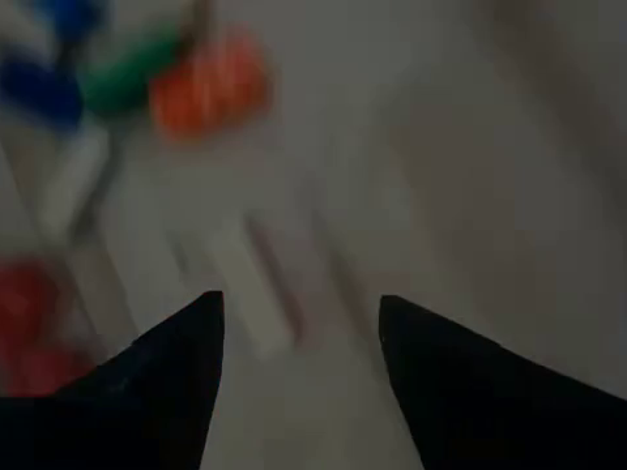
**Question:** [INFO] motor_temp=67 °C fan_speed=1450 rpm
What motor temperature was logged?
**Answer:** 67 °C

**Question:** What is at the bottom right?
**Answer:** A black gripper finger

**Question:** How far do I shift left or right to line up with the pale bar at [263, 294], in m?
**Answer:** left by 0.012

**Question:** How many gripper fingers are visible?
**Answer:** There are two gripper fingers.

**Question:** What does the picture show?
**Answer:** A dark, blurry view of a pale surface with several colourful objects on the left and two black gripper fingers at the bottom.

